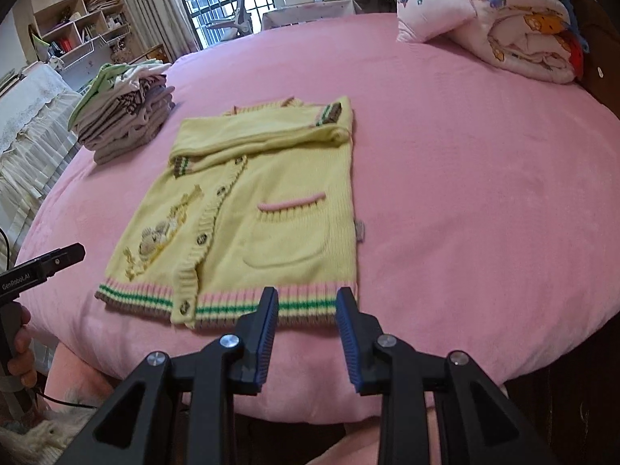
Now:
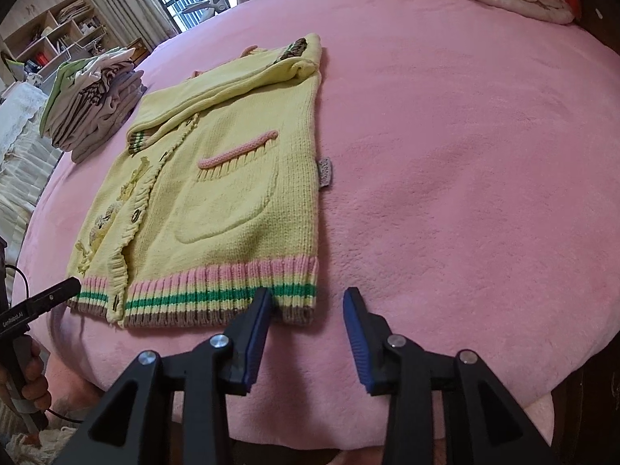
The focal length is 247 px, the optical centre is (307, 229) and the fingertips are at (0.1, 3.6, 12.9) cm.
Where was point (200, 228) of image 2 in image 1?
[270, 259]
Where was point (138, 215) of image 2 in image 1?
[206, 239]
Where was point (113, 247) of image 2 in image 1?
[179, 261]
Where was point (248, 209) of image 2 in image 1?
[310, 250]
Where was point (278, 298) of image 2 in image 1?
[331, 309]
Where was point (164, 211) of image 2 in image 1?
[228, 239]
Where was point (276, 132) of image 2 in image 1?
[325, 194]
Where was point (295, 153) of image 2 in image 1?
[341, 214]
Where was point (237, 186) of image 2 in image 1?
[298, 232]
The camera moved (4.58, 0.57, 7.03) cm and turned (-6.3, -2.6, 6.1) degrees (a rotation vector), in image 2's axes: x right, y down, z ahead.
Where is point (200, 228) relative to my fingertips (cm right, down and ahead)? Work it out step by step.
In image 1: (270, 259)
Lens distortion: too large to triangulate
Depth by eye ≈ 14.5 cm
Right of the camera ≈ -6.7 cm
Down from the camera ≈ 0.0 cm
From the fingertips = (right, down, depth) − fingertips = (-6.7, 0.0, 14.5) − (0.1, 3.6, 12.9) = (-6.8, -3.6, 1.6) cm
Would the fingertips close on that exact spot? no
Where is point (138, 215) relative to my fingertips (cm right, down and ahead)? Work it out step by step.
In image 1: (206, 239)
Lens distortion: too large to triangulate
Depth by eye ≈ 16.5 cm
Right of the camera ≈ -13.5 cm
Down from the camera ≈ -1.1 cm
From the fingertips = (right, down, depth) − fingertips = (-13.5, -1.1, 16.5) − (0.1, 3.6, 12.9) = (-13.6, -4.7, 3.6) cm
Would the fingertips close on that exact spot? no
